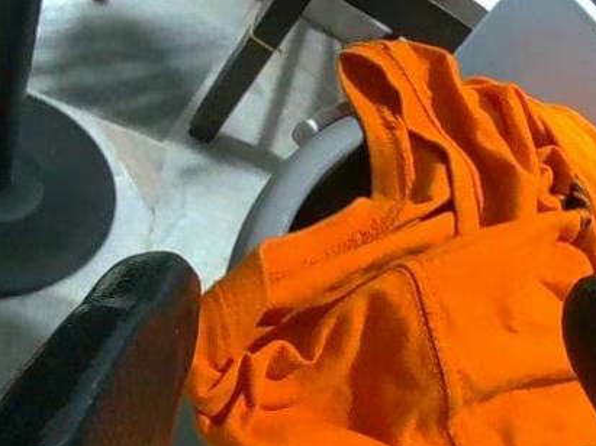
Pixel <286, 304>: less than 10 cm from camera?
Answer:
No.
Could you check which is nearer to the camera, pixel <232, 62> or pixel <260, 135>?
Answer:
Pixel <232, 62>.
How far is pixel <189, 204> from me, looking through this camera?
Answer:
Around 93.8 cm.
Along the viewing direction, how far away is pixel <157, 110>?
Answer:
Around 98.7 cm.
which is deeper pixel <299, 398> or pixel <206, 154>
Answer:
Pixel <206, 154>.
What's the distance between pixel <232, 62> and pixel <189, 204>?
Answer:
Around 22.7 cm.
